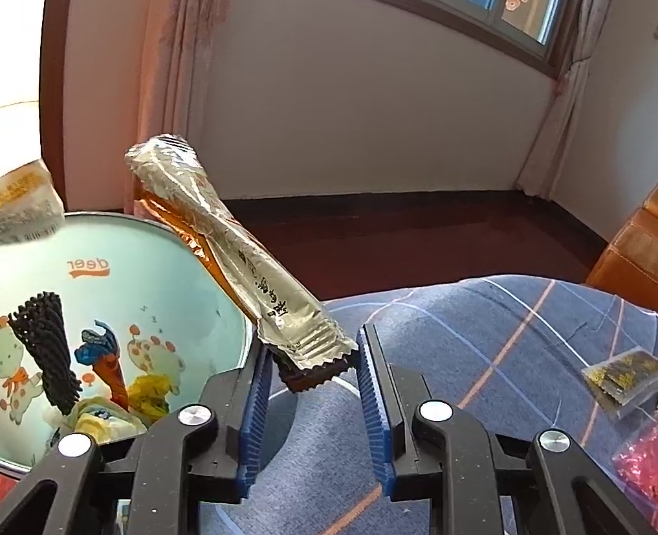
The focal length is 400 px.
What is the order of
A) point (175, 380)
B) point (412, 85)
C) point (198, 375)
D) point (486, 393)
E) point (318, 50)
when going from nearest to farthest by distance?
point (486, 393), point (198, 375), point (175, 380), point (318, 50), point (412, 85)

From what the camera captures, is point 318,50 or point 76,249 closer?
point 76,249

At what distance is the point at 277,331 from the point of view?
0.116 metres

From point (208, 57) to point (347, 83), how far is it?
54.3 cm

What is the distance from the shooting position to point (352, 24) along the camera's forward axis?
1.107 metres

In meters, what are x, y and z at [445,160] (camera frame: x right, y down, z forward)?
(0.554, -0.494, 1.785)

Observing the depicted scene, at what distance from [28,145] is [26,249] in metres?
1.838

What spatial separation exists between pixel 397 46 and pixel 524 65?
0.884 metres

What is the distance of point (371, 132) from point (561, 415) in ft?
4.470

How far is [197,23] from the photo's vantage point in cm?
76.5

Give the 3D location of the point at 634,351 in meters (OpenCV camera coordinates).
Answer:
(0.297, 0.087, 0.299)

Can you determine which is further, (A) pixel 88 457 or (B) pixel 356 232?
(B) pixel 356 232

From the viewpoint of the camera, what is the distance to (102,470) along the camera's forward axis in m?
0.064

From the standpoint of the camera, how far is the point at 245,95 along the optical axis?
42.81 inches

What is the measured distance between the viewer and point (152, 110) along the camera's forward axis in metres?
0.846

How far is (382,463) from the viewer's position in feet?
0.249

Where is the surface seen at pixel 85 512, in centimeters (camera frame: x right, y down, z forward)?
(-4.2, 4.5, 5.1)

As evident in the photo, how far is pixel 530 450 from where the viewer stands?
69 mm

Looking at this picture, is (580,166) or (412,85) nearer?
(412,85)

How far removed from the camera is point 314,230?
1522mm

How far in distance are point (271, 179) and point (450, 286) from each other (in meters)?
1.117

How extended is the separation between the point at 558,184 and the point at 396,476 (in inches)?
105.72

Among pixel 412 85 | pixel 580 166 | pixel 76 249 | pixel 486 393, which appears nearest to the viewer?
pixel 486 393
